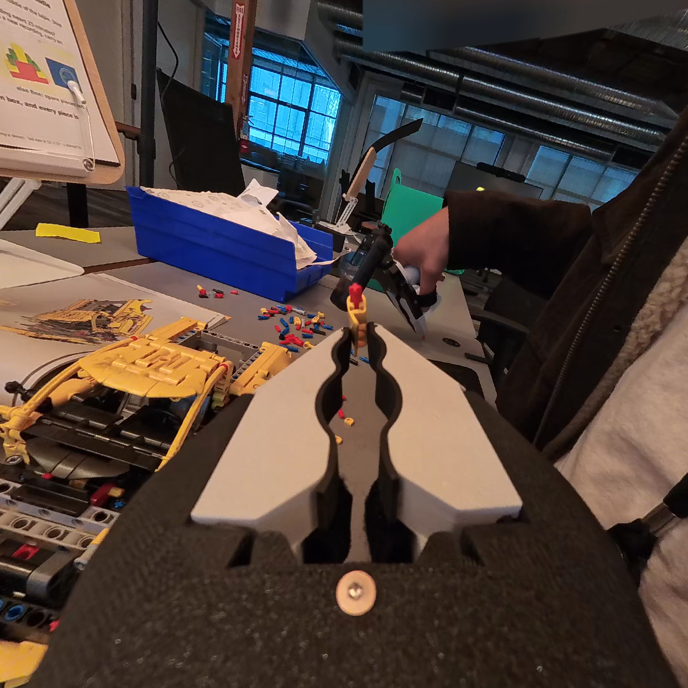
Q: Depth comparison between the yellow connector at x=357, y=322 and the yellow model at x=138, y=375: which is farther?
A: yellow model
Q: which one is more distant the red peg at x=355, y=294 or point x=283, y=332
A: point x=283, y=332
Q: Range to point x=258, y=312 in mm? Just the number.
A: 504
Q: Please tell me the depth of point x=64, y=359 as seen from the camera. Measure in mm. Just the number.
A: 250
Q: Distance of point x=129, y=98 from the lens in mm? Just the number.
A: 4257
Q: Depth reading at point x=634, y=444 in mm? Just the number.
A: 182
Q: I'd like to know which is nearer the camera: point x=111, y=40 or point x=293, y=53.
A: point x=111, y=40
